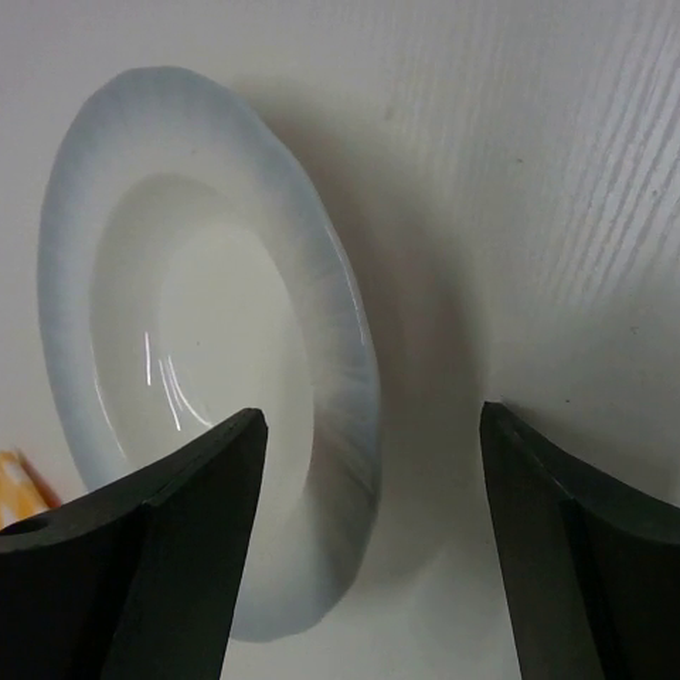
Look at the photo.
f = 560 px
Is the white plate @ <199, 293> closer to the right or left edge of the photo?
Left.
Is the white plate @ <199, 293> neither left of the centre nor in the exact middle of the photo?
No.
